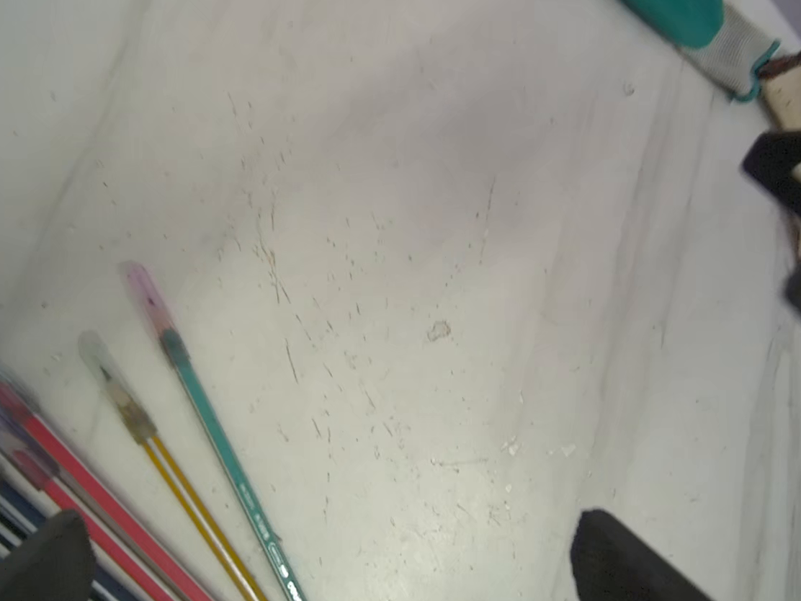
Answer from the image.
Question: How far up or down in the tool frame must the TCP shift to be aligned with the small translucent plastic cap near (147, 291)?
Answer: The gripper should go 2.6 centimeters down.

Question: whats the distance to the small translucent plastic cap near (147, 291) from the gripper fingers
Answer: 16.5 centimeters, roughly.

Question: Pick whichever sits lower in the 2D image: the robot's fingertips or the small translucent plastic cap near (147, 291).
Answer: The robot's fingertips are lower in the 2D image.

